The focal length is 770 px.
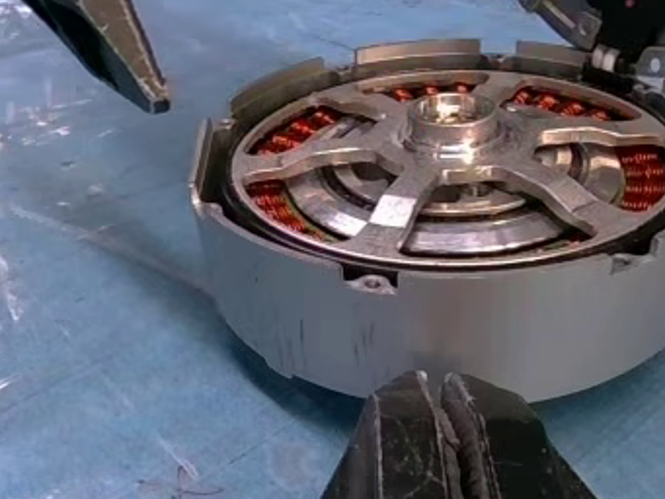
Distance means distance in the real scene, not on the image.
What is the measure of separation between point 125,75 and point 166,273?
0.171ft

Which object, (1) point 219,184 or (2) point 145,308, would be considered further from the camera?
(2) point 145,308

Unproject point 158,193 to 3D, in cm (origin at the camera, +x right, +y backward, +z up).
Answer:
(-4.5, -20.3, 1.4)

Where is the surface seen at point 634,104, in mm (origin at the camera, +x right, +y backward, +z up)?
(59, -153, 28)

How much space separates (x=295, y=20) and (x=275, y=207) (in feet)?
0.697

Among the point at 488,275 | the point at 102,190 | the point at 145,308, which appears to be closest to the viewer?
the point at 488,275

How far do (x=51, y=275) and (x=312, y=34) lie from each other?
0.547 feet

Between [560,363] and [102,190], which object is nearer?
[560,363]

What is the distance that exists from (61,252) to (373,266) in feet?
0.338

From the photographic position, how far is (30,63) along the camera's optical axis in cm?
30.3

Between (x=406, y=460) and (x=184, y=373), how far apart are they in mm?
78

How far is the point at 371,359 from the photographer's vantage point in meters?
0.110

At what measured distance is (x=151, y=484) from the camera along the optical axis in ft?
0.396

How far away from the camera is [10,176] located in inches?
8.63

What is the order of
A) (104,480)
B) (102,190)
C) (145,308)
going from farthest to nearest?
(102,190)
(145,308)
(104,480)

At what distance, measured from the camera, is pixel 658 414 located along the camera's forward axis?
12.3cm

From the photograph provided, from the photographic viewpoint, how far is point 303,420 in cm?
13.0

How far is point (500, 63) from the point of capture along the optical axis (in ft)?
0.568

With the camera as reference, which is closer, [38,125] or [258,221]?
[258,221]

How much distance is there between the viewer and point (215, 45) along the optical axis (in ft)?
0.993

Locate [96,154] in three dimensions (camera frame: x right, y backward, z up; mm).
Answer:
(-68, -226, 27)

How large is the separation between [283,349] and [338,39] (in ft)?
0.657

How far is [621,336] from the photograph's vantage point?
107 mm
